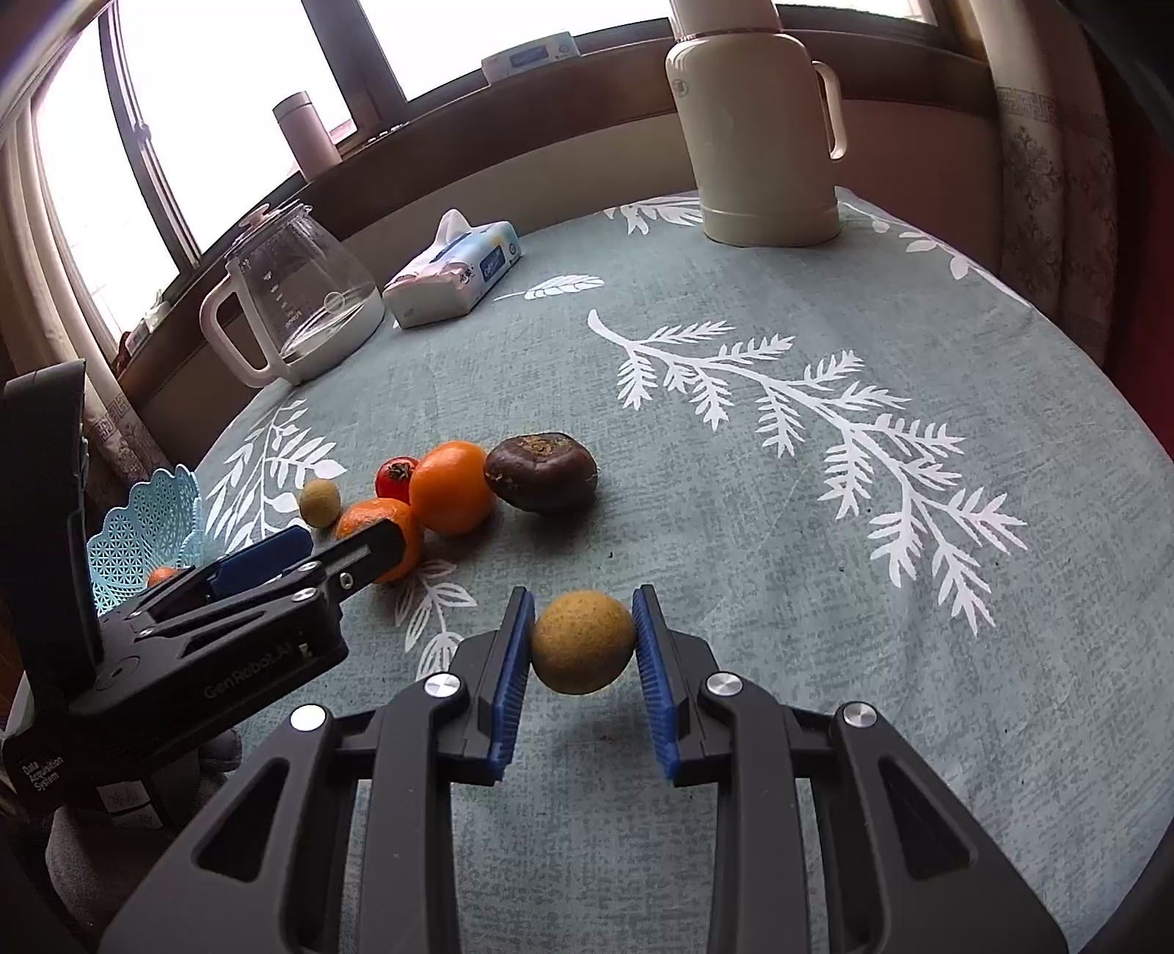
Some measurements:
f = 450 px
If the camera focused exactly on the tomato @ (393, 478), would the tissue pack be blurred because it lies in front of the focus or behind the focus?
behind the focus
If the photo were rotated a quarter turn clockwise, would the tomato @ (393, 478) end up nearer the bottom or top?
top
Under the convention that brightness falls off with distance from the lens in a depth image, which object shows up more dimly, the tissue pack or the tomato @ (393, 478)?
the tissue pack
